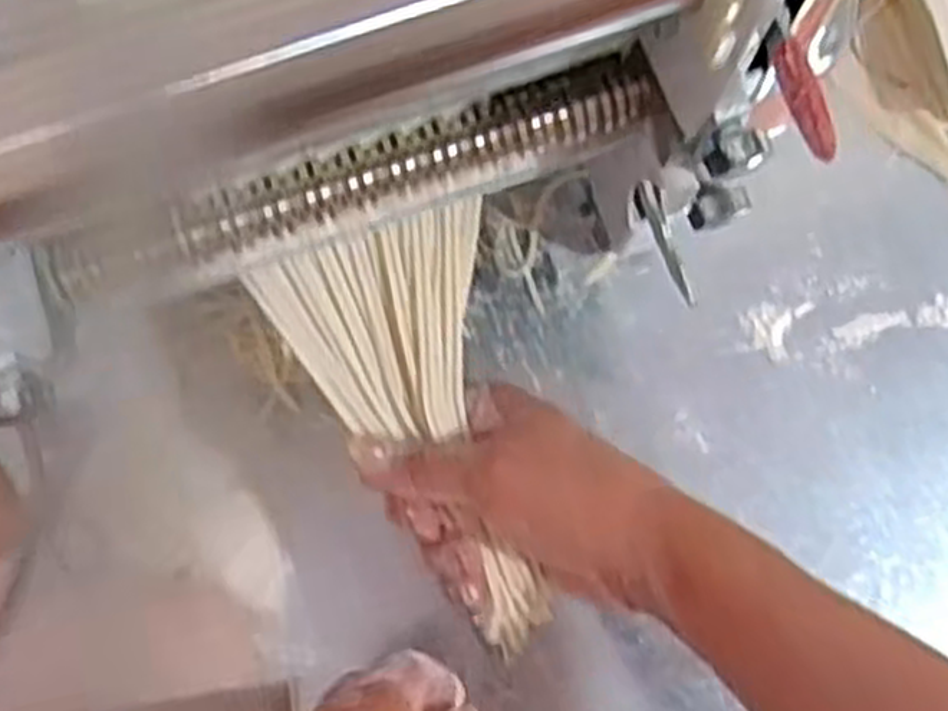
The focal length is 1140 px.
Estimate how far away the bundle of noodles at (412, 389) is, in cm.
50.8
